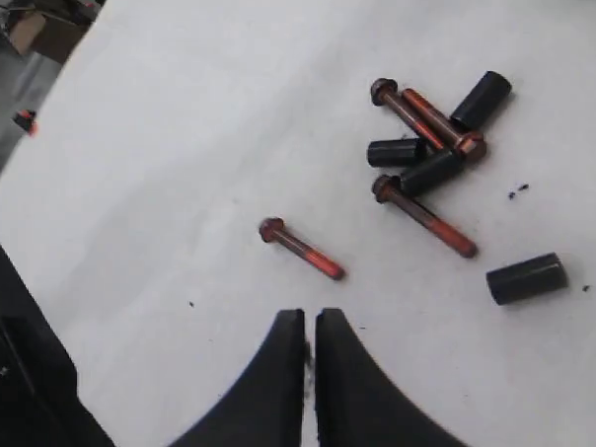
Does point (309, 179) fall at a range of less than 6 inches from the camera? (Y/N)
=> N
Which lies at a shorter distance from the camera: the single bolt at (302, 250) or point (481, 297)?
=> It looks like point (481, 297) is nearer.
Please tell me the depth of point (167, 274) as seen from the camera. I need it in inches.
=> Around 15.9 inches.
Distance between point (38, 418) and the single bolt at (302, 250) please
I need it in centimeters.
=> Close to 29.6 centimeters.
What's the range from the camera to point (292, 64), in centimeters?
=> 38.9 centimeters from the camera.
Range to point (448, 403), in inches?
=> Approximately 10.0 inches.
